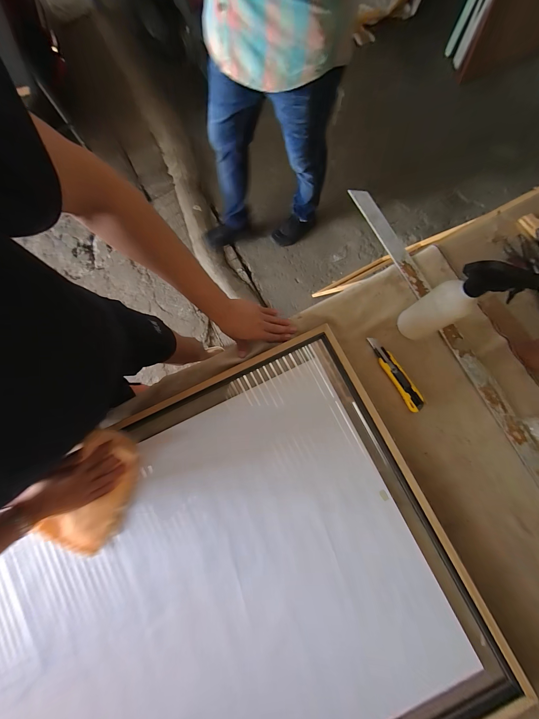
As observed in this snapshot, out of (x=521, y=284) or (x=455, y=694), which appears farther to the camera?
(x=455, y=694)

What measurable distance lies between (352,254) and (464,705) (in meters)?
1.548

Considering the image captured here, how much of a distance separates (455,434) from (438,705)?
17.52 inches

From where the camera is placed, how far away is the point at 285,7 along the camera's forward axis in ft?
1.863

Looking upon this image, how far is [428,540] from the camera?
461mm

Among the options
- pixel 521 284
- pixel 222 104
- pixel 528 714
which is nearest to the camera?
pixel 521 284

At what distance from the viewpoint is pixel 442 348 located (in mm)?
539

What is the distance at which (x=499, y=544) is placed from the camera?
0.483m

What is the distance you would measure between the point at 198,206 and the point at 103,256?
60.6 centimetres

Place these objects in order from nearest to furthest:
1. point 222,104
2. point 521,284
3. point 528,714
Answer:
point 521,284
point 528,714
point 222,104

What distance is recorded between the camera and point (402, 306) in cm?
56.4

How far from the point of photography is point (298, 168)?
3.291 feet

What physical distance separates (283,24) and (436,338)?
797 millimetres

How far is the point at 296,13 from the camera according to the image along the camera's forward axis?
574 millimetres

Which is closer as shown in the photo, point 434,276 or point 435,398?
point 435,398

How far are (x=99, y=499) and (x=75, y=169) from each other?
0.538 m

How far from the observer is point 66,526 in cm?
48.8

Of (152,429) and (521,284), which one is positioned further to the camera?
(152,429)

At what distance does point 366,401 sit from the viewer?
0.509m

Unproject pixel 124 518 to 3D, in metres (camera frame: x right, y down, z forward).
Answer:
(-0.279, 0.305, 0.492)

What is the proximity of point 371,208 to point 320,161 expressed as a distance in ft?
1.752

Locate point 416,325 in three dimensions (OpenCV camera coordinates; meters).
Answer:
(0.284, -0.066, 0.496)

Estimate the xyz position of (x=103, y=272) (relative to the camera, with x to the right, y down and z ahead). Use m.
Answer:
(-0.952, -0.501, 1.469)
